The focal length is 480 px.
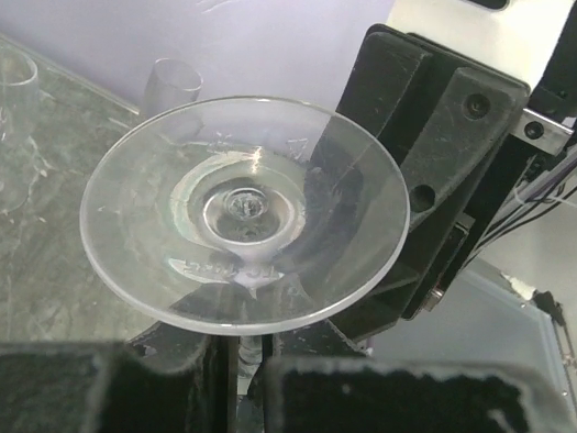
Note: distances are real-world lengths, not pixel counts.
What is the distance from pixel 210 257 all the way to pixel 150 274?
0.014 metres

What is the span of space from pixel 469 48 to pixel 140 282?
0.136 metres

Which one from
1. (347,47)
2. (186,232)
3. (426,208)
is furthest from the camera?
(347,47)

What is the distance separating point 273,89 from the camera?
729 millimetres

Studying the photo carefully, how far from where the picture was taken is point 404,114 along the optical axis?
0.167m

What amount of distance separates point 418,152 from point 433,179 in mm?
10

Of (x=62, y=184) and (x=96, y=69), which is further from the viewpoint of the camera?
(x=96, y=69)

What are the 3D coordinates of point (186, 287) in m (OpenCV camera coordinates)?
(-0.019, 0.013, 0.090)

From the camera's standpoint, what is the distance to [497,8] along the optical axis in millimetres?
156

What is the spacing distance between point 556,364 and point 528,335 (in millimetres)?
60

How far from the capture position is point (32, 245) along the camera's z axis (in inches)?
20.45

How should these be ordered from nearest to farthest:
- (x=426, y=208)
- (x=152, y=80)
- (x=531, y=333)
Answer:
1. (x=426, y=208)
2. (x=152, y=80)
3. (x=531, y=333)

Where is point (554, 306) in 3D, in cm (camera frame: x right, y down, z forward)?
(52.3, 17.6, 94.4)

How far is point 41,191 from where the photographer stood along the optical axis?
568mm

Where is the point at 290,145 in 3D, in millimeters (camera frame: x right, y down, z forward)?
(0, -17, 117)

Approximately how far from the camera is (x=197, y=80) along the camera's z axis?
504 mm

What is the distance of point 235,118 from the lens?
11.8cm

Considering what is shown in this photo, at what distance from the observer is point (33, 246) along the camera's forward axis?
52.0 centimetres

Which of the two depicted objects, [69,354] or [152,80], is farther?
[152,80]

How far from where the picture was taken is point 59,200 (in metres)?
0.573

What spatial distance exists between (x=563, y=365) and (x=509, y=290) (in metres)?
0.152

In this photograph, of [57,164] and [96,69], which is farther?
[96,69]

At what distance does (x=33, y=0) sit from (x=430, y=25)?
753mm
